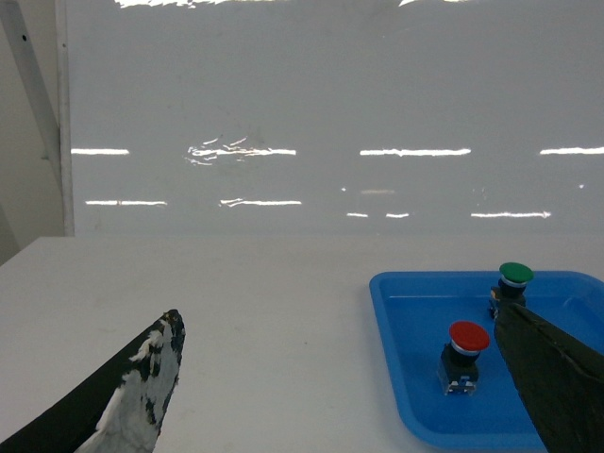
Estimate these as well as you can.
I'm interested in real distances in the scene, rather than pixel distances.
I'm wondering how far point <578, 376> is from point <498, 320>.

Approximately 2.9 centimetres

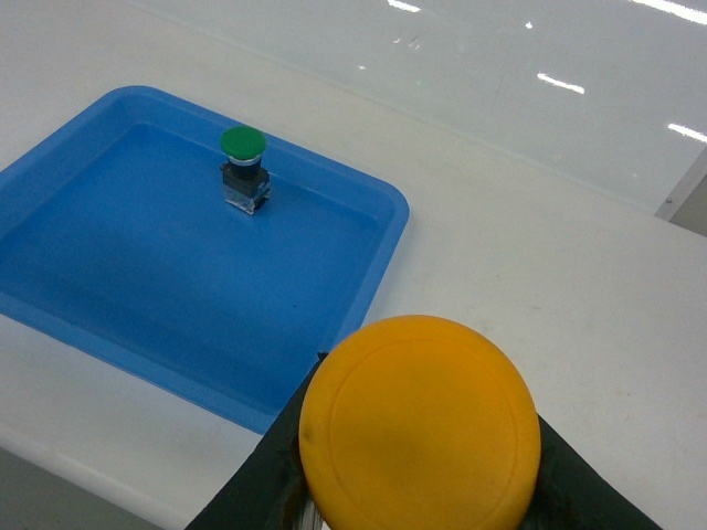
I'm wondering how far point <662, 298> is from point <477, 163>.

Approximately 24.2 centimetres

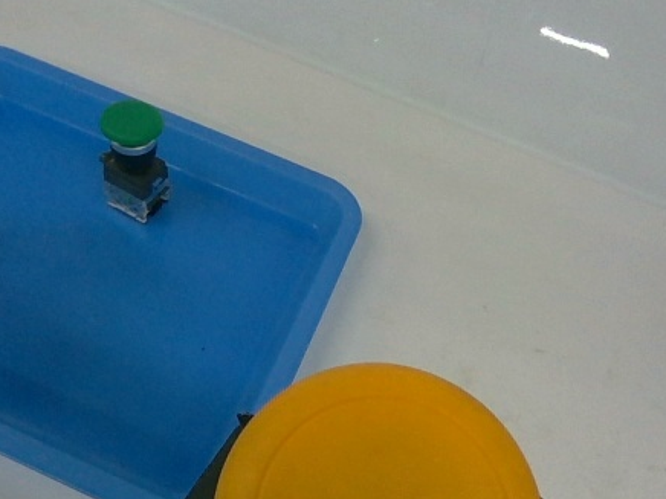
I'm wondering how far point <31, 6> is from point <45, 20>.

Approximately 2.3 centimetres

